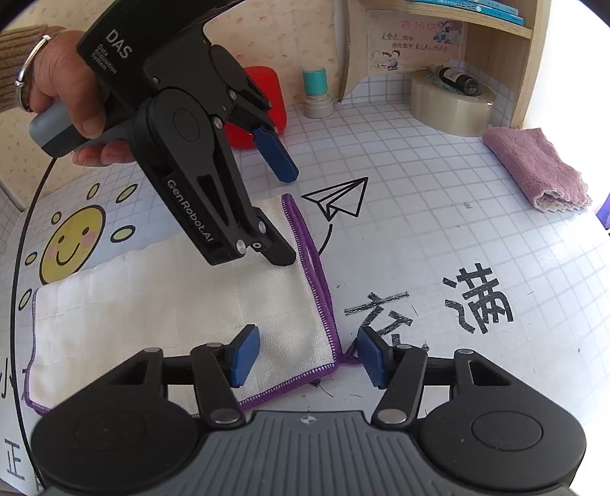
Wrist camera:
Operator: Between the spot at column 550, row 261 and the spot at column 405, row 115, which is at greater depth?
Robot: The spot at column 405, row 115
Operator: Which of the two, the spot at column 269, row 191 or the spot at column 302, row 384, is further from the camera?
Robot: The spot at column 269, row 191
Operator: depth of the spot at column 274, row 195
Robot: Approximately 235 mm
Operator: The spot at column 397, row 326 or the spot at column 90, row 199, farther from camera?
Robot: The spot at column 90, row 199
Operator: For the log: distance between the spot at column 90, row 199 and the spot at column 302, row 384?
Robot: Approximately 351 mm
